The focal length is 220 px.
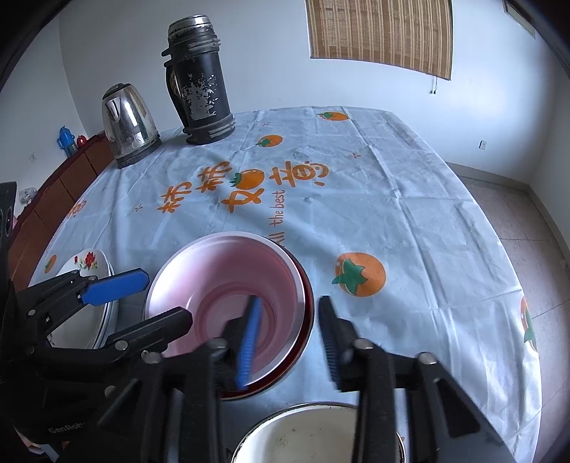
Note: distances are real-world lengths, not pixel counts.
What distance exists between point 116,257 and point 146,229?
0.07 meters

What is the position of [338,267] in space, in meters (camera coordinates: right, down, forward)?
(0.052, 0.022, 0.216)

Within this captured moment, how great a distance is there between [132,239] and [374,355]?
13.36 inches

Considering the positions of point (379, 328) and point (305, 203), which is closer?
point (379, 328)

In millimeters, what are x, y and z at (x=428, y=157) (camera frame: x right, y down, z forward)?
(288, -180, 353)

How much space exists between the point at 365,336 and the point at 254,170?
29.6cm

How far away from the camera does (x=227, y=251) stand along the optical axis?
0.560 feet

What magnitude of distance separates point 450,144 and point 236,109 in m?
1.95

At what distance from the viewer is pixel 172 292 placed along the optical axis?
0.16 meters

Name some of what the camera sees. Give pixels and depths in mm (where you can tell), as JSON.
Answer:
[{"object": "white bowl", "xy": [314, 438]}, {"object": "red bowl", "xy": [309, 303], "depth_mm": 130}, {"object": "pink bowl", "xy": [228, 296], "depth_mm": 188}]

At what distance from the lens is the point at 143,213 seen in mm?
309

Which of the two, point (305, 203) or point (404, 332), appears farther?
point (305, 203)

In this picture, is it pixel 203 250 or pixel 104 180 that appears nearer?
pixel 203 250

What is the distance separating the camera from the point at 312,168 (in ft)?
1.09

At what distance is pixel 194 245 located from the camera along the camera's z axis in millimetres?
165

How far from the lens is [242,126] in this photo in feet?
1.64

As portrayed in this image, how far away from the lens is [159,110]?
57.12 inches

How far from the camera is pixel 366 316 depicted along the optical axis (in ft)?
0.59
